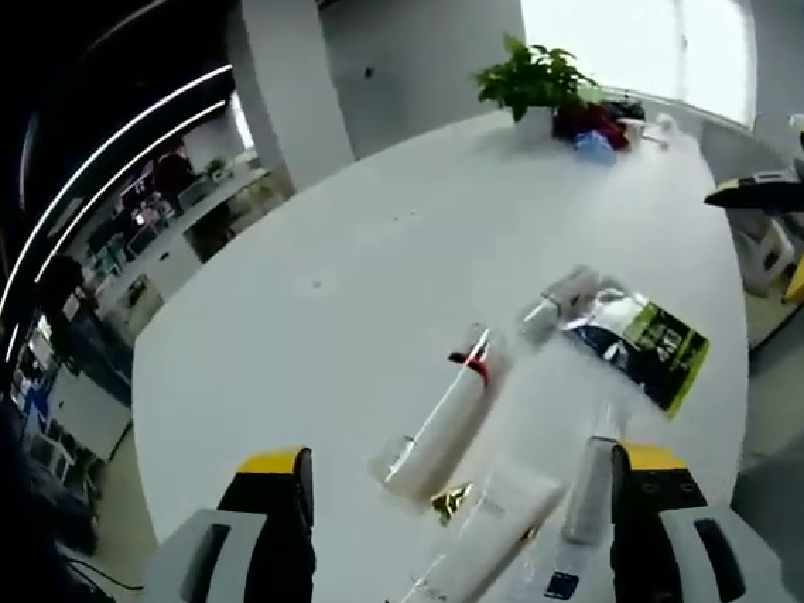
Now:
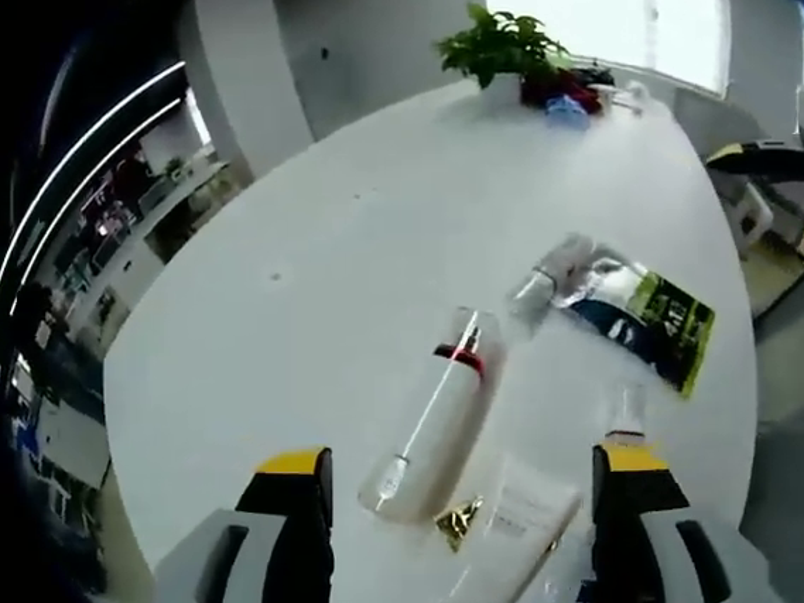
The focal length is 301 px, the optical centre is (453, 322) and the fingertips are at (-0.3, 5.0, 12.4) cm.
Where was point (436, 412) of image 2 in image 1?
[446, 407]
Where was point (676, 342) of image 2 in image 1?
[667, 366]
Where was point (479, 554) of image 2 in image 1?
[464, 530]
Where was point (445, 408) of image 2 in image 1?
[453, 405]
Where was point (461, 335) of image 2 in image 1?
[473, 346]
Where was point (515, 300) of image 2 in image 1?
[523, 321]
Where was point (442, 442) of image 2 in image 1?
[446, 434]
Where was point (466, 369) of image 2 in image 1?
[475, 375]
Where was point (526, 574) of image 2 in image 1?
[503, 554]
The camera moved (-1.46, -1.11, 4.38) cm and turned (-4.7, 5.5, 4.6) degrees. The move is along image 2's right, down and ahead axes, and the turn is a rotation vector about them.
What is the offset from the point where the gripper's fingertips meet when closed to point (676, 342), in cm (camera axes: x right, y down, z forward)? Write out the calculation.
In image 1: (667, 366)
Lens distortion: too large to triangulate
Estimated depth ≈ 22.4 cm
Right of the camera ≈ 20.8 cm
Down from the camera ≈ 1.8 cm
From the fingertips = (right, down, depth) - fingertips = (20.8, 1.8, 22.4) - (-0.3, 5.0, 12.4) = (21.1, -3.2, 10.0) cm
Between the fingers? no
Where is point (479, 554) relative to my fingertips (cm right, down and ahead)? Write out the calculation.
In image 1: (464, 530)
Lens distortion: too large to triangulate
Estimated depth ≈ 14.2 cm
Right of the camera ≈ 1.6 cm
Down from the camera ≈ 14.0 cm
From the fingertips = (right, down, depth) - fingertips = (1.6, 14.0, 14.2) - (-0.3, 5.0, 12.4) = (1.9, 9.0, 1.8) cm
Between the fingers? no
